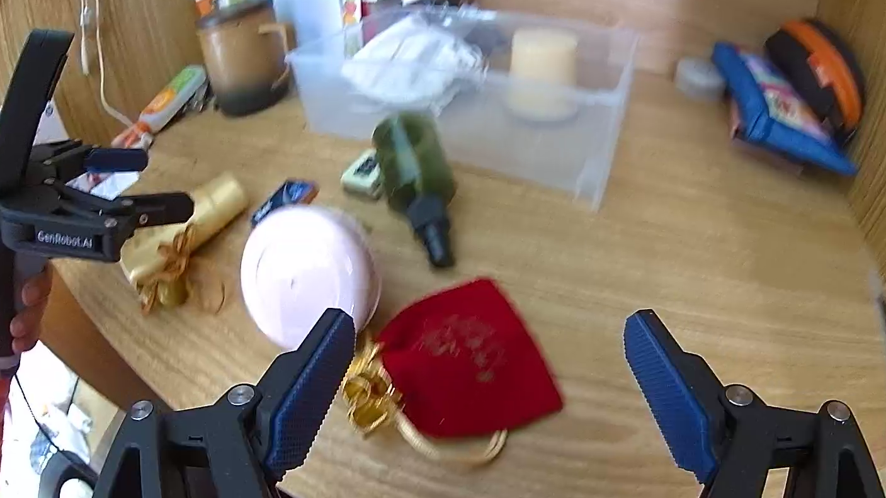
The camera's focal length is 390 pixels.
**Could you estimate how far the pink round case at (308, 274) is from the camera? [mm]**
The depth is 138 mm.

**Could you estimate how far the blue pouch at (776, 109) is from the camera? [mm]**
The depth is 252 mm.

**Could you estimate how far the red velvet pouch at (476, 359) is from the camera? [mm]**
The depth is 146 mm.

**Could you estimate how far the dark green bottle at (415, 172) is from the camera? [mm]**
The depth is 209 mm.

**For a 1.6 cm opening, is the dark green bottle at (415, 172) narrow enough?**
Nope

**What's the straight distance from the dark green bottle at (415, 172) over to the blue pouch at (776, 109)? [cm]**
~29.2 cm

